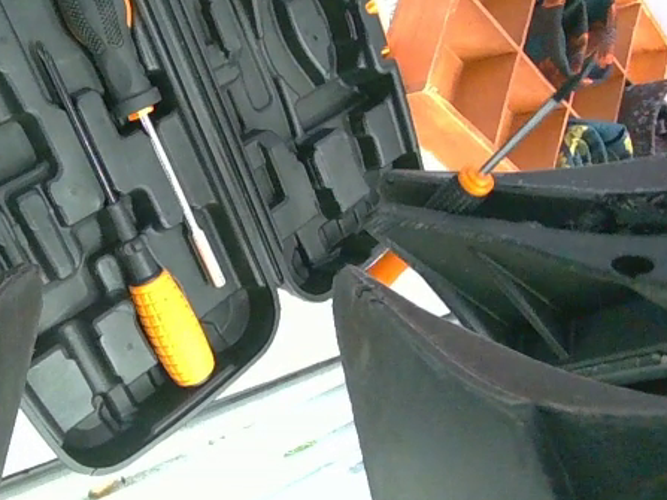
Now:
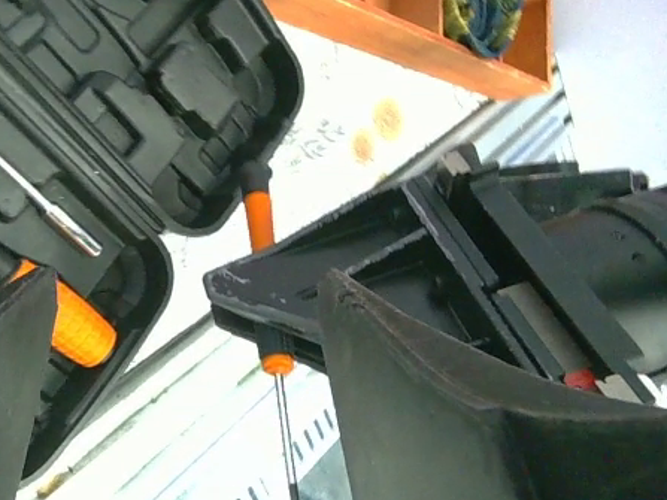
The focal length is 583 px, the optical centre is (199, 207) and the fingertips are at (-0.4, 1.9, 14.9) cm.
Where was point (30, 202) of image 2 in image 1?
[183, 220]
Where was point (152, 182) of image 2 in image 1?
[284, 239]
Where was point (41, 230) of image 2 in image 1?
[181, 248]
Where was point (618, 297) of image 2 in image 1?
out of view
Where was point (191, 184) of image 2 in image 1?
[304, 254]
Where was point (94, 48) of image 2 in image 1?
[265, 110]
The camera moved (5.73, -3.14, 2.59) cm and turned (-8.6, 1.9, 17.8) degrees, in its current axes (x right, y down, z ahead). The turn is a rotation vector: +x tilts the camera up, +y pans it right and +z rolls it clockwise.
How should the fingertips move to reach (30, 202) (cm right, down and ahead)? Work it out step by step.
Match in image 1: (183, 220)
Lens distortion: small
Without the rotation = (183, 220) rotated by (8.6, -1.9, -17.8) degrees = (155, 141)
Parallax in x = 155 - 30 = 125 px
Pixels from centre = 155 - 199 = -44 px
Depth = (focal length · move right - pixels from centre · move ahead) / parallax = (583 · 5.73 - (-44) · 2.59) / 125 = (3340.59 - (-113.96)) / 125 = 3454.55 / 125 = 27.6 cm
Right of the camera = (x - centre x) · depth / focal length = (30 - 199) · 27.6 / 583 = -8.0 cm
Down from the camera = (y - centre y) · depth / focal length = (202 - 207) · 27.6 / 583 = -0.2 cm
Offset = (right, down, depth) - fingertips = (-8.0, -0.2, 27.6) - (-0.4, 1.9, 14.9) = (-7.6, -2.1, 12.7) cm
Between the fingers? no
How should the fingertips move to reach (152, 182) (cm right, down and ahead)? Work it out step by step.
Match in image 1: (284, 239)
Lens distortion: small
Without the rotation = (284, 239) rotated by (8.6, -1.9, -17.8) degrees = (257, 128)
Parallax in x = 257 - 152 = 105 px
Pixels from centre = 257 - 199 = 58 px
Depth = (focal length · move right - pixels from centre · move ahead) / parallax = (583 · 5.73 - 58 · 2.59) / 105 = (3340.59 - 150.22) / 105 = 3190.37 / 105 = 30.4 cm
Right of the camera = (x - centre x) · depth / focal length = (152 - 199) · 30.4 / 583 = -2.5 cm
Down from the camera = (y - centre y) · depth / focal length = (182 - 207) · 30.4 / 583 = -1.3 cm
Offset = (right, down, depth) - fingertips = (-2.5, -1.3, 30.4) - (-0.4, 1.9, 14.9) = (-2.1, -3.2, 15.5) cm
Between the fingers? no
